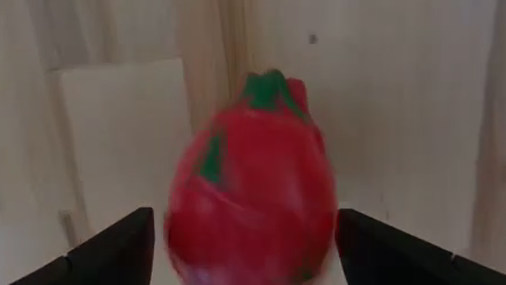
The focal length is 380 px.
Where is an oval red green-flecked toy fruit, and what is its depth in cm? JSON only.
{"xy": [251, 205], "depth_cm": 8.5}
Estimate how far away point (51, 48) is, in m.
0.119
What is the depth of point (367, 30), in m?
0.112
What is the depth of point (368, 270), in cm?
8.8
